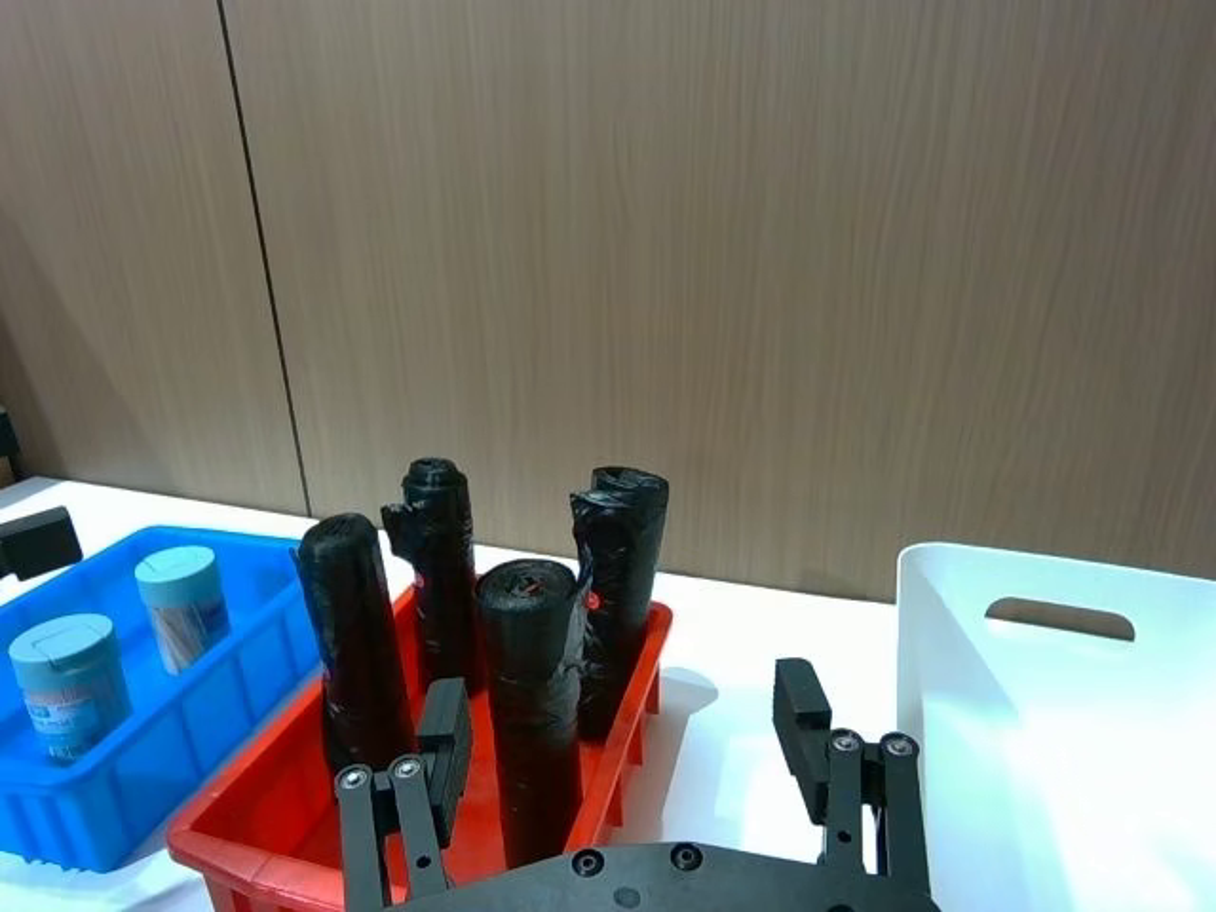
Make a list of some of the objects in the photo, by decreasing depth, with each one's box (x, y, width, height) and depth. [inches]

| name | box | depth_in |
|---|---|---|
| blue lidded canister | [135, 545, 95, 129] | 19.4 |
| black plastic bag roll | [382, 458, 101, 236] | 17.8 |
| white plastic bin | [897, 543, 319, 369] | 17.1 |
| black plastic bag roll | [570, 467, 99, 274] | 16.6 |
| blue lidded canister | [8, 614, 123, 148] | 15.7 |
| black plastic bag roll | [296, 513, 118, 262] | 15.3 |
| red plastic bin | [167, 589, 506, 323] | 14.3 |
| blue plastic basket | [0, 526, 317, 346] | 14.3 |
| black plastic bag roll | [477, 560, 110, 308] | 12.1 |

